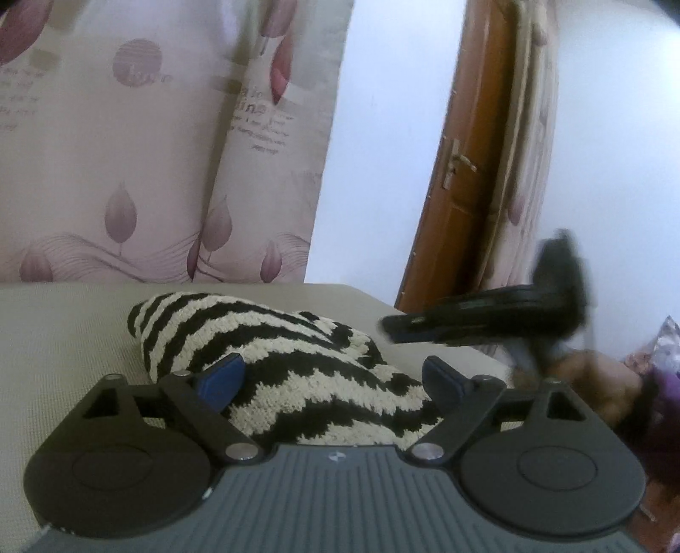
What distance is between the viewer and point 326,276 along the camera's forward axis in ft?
2.444

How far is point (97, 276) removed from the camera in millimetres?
383

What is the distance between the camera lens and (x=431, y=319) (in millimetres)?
260

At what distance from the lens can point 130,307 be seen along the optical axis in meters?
0.348

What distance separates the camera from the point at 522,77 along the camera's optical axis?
0.971 metres

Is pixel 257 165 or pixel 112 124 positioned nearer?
pixel 112 124

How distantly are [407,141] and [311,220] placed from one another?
36.6 centimetres

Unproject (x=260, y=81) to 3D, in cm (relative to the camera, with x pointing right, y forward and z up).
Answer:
(-10.8, 38.2, 29.3)

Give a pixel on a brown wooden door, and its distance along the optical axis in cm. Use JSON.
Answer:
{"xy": [463, 170], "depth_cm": 101.0}

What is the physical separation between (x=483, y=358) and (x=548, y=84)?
4.626ft

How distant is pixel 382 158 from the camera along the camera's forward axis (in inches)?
28.59

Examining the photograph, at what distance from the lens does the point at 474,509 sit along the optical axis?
41 mm

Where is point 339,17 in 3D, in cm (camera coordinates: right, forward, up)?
(0.8, 46.3, 52.9)

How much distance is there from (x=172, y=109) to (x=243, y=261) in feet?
0.957

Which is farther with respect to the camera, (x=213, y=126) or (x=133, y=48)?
(x=213, y=126)

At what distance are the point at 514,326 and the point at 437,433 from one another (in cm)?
21.1

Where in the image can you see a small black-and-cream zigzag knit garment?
(272, 349)

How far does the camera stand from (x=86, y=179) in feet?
1.059

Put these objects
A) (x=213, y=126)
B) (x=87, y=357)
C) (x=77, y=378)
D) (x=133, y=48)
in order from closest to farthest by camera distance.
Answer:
(x=77, y=378)
(x=87, y=357)
(x=133, y=48)
(x=213, y=126)
